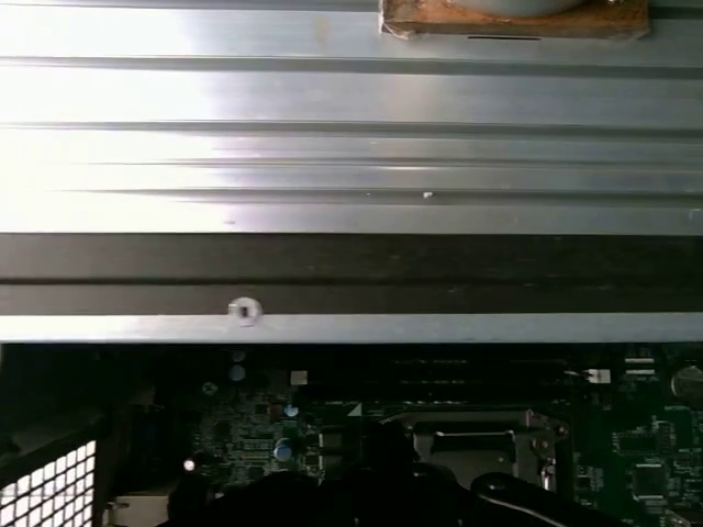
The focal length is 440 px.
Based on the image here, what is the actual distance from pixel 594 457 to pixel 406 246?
0.209m

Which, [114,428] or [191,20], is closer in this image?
[114,428]

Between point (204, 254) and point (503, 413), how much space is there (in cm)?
19.1

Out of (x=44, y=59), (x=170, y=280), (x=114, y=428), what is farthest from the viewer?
(x=44, y=59)

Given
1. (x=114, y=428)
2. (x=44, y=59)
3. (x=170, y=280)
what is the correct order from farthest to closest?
(x=44, y=59)
(x=114, y=428)
(x=170, y=280)

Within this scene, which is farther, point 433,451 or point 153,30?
point 153,30

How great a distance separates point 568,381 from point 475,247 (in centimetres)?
18.1

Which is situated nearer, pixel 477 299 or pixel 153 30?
pixel 477 299

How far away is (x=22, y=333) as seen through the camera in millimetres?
72

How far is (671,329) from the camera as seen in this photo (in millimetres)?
75

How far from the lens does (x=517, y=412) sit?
0.217 meters

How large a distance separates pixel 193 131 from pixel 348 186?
0.316ft

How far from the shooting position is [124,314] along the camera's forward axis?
0.072 meters

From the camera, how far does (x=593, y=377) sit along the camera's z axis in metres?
0.206

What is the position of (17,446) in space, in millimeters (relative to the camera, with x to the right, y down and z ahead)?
(-85, 45, 109)

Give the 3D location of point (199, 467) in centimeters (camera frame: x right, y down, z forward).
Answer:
(-7.5, 9.7, 21.1)

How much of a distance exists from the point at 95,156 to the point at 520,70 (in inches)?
10.11

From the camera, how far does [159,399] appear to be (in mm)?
215

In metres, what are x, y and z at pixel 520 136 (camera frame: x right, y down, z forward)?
(0.101, -0.079, 0.259)

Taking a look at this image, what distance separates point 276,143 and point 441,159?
0.320 ft

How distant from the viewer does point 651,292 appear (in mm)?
75

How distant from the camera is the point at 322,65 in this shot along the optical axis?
25.7 centimetres

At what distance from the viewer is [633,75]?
26.3cm
